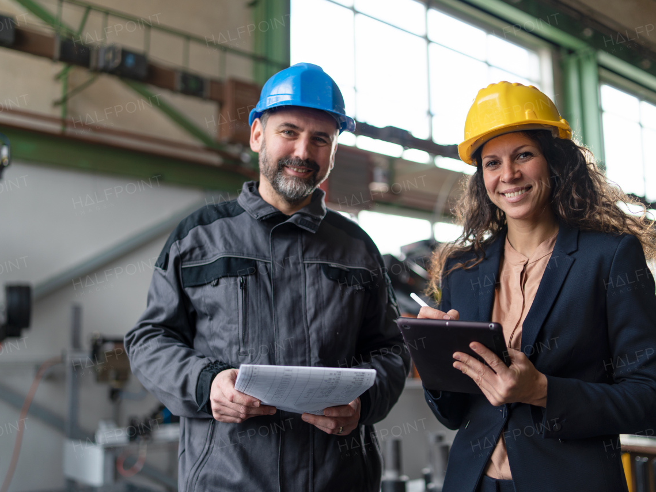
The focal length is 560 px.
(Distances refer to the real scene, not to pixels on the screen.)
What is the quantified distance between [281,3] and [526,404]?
6.27 m

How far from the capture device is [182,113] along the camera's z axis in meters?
5.91

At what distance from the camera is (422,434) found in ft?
16.9

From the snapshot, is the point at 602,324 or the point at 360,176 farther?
the point at 360,176

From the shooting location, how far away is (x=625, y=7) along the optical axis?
10.0 metres

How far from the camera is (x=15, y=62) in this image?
4894mm

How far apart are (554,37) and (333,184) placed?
5.91 meters

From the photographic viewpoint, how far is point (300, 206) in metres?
1.65

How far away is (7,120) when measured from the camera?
15.2 ft

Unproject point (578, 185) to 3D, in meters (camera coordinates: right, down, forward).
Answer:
(0.61, -0.15, 1.35)

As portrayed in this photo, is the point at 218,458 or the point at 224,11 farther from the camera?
the point at 224,11

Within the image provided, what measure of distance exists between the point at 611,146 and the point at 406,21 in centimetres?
494

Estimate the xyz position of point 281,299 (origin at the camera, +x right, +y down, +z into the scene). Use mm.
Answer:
(-123, 144, 1488)

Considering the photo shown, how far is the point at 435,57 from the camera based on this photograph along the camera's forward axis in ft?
28.1

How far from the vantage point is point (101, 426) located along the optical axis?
13.6 feet

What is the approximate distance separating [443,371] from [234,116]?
4400 mm

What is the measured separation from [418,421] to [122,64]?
12.9ft

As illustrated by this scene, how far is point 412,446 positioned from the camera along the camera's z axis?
204 inches

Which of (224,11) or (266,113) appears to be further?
(224,11)

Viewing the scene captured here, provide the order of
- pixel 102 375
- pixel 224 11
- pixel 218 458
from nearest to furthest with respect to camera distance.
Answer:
1. pixel 218 458
2. pixel 102 375
3. pixel 224 11

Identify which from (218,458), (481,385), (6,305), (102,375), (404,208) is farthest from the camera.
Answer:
(404,208)

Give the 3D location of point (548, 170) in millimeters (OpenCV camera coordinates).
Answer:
(541, -185, 1360)

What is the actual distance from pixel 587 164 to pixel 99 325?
449 centimetres
